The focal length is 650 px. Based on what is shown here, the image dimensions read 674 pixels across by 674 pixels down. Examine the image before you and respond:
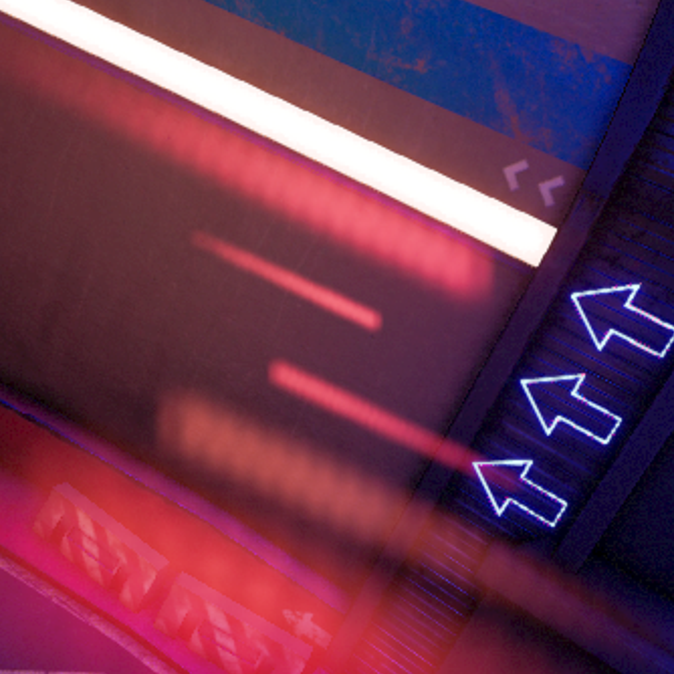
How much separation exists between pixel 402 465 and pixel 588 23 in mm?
6835

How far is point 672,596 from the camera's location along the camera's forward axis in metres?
8.90

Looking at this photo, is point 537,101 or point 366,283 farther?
point 366,283

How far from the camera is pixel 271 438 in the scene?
37.8ft

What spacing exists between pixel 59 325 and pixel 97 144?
3.46 metres

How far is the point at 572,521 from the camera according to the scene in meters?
9.11

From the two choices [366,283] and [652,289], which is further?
[366,283]

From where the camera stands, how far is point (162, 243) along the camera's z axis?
449 inches

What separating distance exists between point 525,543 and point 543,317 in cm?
329

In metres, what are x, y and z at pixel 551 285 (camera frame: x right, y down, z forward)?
(2.91, -0.69, 8.78)

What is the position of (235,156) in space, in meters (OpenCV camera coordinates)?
(-1.69, -2.99, 10.71)

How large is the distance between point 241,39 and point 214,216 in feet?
9.25

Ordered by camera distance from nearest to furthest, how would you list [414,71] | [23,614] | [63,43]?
[414,71] < [23,614] < [63,43]

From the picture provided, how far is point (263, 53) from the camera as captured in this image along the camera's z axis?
9.81m

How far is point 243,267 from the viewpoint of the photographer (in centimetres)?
1109

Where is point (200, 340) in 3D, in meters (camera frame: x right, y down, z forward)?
(-2.44, 0.06, 11.55)

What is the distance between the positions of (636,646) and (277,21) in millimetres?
9977

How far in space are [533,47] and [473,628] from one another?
805 centimetres

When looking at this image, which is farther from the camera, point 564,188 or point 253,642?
point 253,642

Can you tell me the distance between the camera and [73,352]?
12285 millimetres

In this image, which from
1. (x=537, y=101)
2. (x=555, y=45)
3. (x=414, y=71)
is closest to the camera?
(x=555, y=45)

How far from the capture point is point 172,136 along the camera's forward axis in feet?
35.9

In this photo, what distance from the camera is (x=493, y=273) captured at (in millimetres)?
9752
